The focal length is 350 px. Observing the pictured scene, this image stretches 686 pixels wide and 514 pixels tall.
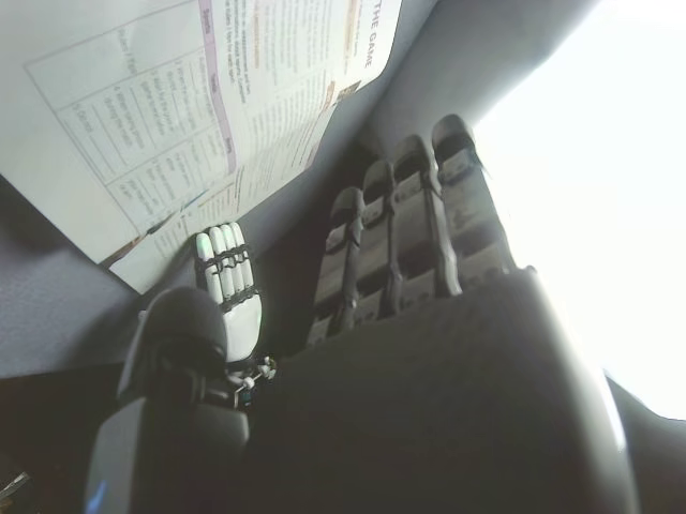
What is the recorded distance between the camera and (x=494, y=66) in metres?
0.455

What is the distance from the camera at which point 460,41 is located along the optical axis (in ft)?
1.506

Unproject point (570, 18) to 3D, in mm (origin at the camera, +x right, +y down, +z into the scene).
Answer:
(223, -280, 380)

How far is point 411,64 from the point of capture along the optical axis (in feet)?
1.720

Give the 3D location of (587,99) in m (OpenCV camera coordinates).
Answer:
(0.264, -0.209, 0.418)

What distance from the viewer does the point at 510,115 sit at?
0.485 metres

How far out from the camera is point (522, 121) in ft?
1.578

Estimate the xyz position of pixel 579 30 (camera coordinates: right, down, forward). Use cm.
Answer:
(23.4, -26.9, 38.3)

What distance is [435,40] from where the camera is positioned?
0.476 meters

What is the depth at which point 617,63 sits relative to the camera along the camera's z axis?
38.1 centimetres

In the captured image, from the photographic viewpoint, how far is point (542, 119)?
0.462 m

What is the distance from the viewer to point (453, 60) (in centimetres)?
48.2
